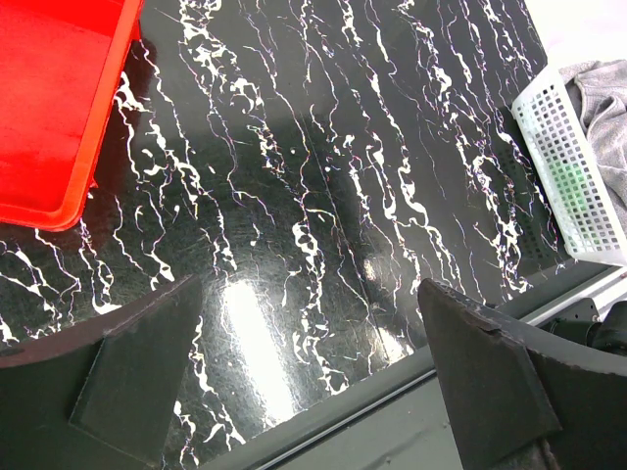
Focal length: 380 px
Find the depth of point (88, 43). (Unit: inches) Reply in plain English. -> In camera coordinates, point (88, 43) has a depth of 16.0 in.
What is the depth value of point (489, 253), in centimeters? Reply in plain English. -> The estimated depth of point (489, 253) from the camera is 55.7 cm.
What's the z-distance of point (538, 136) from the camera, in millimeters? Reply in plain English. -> The camera sees point (538, 136) at a depth of 586 mm.
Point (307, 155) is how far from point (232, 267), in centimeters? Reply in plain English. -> Measured in 3D, the distance from point (232, 267) to point (307, 155) is 16.8 cm.
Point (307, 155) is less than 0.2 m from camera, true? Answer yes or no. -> No
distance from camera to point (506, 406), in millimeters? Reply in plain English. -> The camera sees point (506, 406) at a depth of 82 mm.
